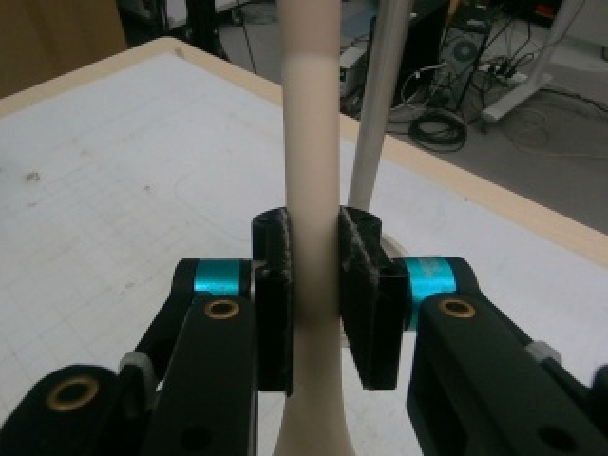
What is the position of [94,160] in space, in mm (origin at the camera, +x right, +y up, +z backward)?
(-281, 91, -530)

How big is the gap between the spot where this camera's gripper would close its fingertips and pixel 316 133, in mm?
39

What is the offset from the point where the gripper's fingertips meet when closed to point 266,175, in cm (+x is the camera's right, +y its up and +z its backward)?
(-4.7, 7.2, -40.7)

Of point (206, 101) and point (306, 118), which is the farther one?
point (206, 101)

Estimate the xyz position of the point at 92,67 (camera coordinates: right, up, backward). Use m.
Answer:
(-0.383, 0.291, -0.713)

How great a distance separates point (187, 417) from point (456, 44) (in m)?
1.85

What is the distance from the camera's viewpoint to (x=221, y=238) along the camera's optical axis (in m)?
0.45

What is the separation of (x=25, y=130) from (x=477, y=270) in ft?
2.06

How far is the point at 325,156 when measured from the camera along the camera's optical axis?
0.272 ft

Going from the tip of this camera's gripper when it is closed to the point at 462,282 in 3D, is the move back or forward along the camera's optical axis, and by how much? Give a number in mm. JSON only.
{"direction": "back", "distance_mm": 36}

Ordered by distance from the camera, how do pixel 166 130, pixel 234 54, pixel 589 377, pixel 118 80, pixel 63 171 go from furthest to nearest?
1. pixel 234 54
2. pixel 118 80
3. pixel 166 130
4. pixel 63 171
5. pixel 589 377

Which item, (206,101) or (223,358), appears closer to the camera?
(223,358)

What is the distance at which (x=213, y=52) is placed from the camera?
1.54 m

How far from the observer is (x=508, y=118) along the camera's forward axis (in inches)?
71.17

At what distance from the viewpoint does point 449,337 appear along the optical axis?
0.06 m

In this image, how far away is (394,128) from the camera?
1.74m

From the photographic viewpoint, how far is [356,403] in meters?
0.33

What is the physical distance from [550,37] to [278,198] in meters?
1.73

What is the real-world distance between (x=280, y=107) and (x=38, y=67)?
66.69 inches

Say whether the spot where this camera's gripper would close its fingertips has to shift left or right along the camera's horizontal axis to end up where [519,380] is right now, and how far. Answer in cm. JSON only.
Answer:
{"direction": "right", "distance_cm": 2.8}

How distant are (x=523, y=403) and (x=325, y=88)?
2.44 inches

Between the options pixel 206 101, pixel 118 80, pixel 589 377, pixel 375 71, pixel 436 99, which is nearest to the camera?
pixel 375 71

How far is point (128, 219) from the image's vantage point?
459 mm

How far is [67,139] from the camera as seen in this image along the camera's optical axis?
559 mm

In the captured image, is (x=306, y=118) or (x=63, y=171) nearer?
(x=306, y=118)

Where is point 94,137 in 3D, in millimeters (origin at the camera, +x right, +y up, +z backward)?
(-300, 129, -565)

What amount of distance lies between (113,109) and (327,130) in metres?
0.63
